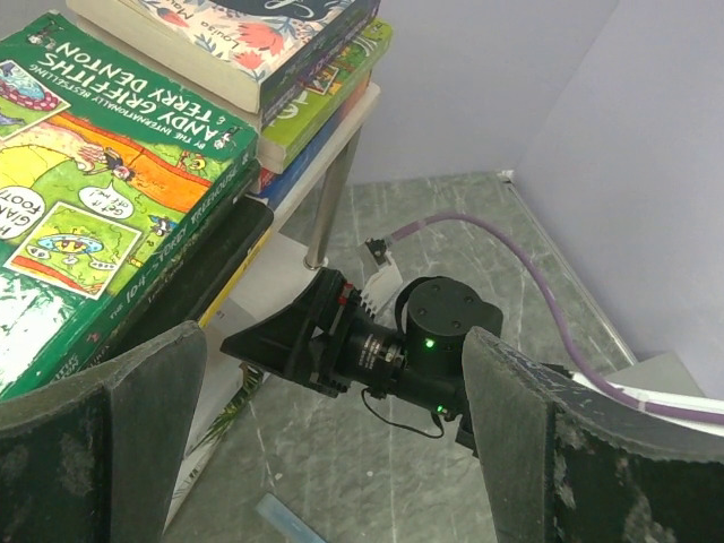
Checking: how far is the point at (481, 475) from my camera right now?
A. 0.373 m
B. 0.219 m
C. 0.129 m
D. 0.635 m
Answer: D
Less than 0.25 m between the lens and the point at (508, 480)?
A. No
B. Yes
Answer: B
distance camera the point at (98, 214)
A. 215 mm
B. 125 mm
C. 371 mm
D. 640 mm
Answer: A
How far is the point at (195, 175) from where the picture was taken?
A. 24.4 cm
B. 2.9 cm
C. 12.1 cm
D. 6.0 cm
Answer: A
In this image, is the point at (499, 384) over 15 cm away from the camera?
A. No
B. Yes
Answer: A
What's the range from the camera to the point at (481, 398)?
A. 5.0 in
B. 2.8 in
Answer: A
